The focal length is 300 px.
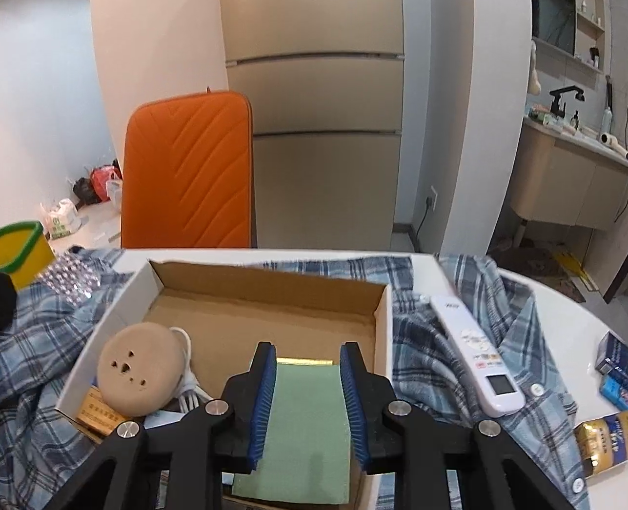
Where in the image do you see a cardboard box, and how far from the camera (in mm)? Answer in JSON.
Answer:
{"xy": [270, 281], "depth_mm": 264}

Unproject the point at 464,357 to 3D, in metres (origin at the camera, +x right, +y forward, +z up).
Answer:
(0.117, 0.201, -0.078)

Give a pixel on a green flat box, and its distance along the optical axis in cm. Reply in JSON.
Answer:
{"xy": [309, 442], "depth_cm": 15.5}

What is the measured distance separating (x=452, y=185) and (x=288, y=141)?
0.630 metres

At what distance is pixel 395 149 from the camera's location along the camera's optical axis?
87.5 centimetres

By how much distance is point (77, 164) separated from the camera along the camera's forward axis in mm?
2223

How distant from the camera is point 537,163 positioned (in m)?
0.890

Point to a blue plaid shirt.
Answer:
(30, 330)

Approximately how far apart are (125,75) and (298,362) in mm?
1667

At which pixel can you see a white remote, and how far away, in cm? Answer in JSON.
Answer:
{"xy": [479, 354], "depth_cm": 20.3}

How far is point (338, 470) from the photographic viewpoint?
142mm

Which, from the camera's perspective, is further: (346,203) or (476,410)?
(346,203)

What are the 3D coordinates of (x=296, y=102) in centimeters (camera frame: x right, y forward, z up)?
(-4.9, 79.9, 45.1)

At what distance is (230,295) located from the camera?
0.282 m

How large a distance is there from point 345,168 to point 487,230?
2.222ft

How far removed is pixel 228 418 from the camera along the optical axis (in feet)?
0.226

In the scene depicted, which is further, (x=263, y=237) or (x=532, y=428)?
(x=263, y=237)

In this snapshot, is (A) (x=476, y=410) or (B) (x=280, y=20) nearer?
(A) (x=476, y=410)

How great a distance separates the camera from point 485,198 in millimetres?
1022

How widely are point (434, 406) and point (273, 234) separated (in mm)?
962

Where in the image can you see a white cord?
(189, 384)

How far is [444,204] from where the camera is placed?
113.0 centimetres
